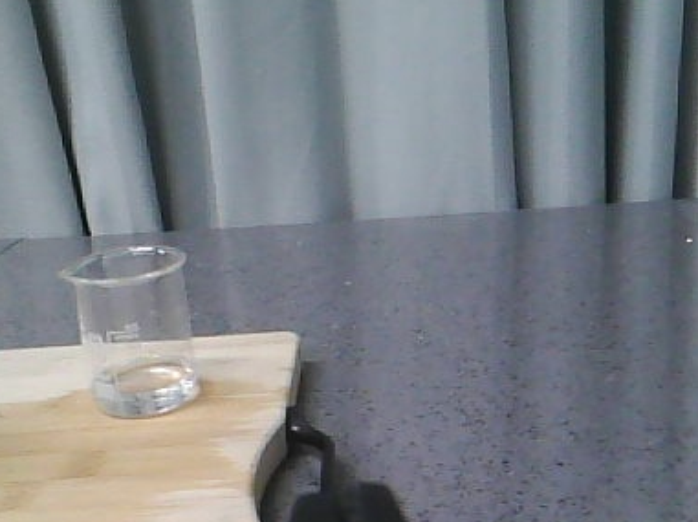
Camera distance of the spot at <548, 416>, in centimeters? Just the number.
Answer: 37.6
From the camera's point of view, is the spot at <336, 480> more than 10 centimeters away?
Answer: Yes
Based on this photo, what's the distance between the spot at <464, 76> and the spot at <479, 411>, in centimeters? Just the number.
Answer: 38.9
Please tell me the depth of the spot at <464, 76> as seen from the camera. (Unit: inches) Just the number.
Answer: 28.1
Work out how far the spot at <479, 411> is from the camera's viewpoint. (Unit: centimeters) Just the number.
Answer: 38.7
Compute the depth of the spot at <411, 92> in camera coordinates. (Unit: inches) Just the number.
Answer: 28.7
